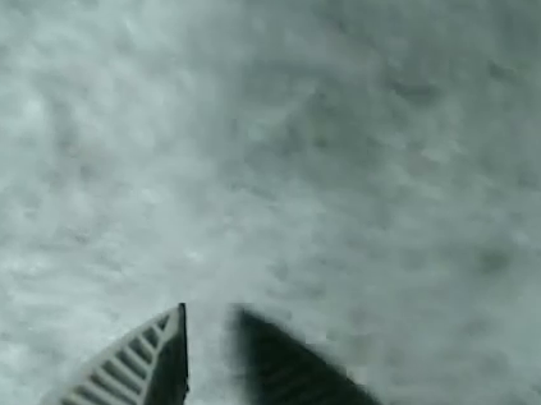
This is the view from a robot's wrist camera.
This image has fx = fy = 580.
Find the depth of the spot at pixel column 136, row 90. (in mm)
The spot at pixel column 136, row 90 sits about 136mm away.
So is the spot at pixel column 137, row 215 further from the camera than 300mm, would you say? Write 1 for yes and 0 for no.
0
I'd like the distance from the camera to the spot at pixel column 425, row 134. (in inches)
Maybe 5.6in.
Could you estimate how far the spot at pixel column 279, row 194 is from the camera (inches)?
Maybe 5.8in.
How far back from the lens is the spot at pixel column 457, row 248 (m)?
Its depth is about 0.155m.
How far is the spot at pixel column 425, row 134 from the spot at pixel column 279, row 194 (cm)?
Best guess: 3.8cm.
